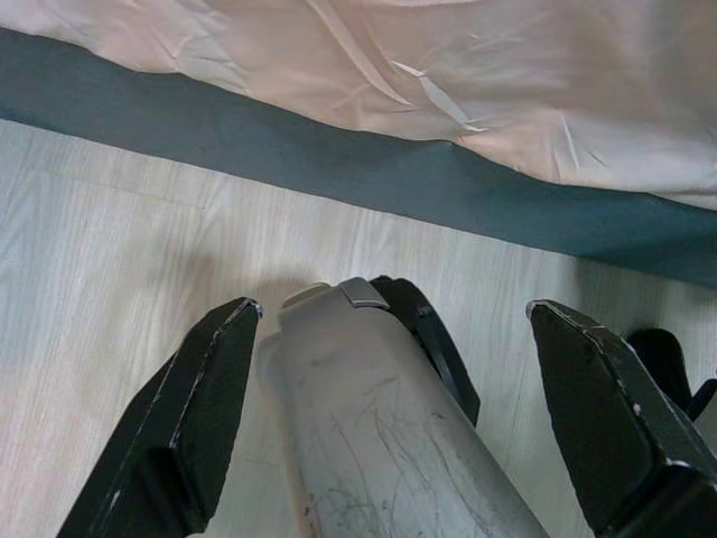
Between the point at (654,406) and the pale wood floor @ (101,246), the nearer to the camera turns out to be the point at (654,406).
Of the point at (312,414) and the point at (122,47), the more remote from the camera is the point at (122,47).
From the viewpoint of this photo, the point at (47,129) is 0.494 m away.
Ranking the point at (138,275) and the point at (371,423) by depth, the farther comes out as the point at (138,275).
